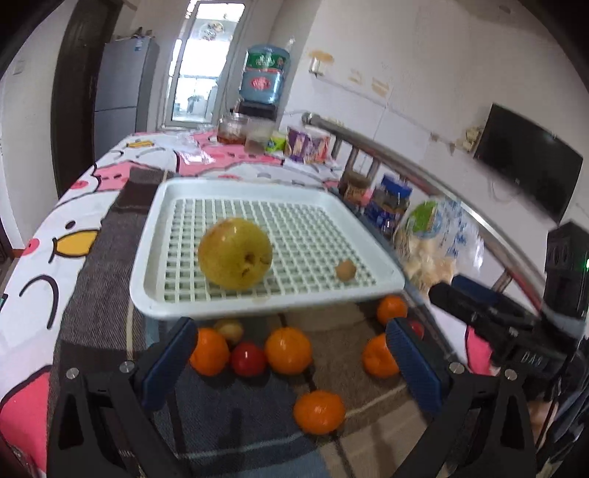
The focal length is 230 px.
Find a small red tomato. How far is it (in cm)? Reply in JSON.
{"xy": [249, 359], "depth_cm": 16.0}
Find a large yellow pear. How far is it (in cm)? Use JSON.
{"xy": [236, 258], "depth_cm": 18.8}
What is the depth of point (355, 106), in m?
1.155
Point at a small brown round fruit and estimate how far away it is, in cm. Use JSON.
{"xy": [346, 271], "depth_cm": 26.9}
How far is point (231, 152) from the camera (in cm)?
60.7
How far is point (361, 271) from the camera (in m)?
0.308
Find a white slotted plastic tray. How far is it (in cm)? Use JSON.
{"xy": [258, 302], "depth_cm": 18.9}
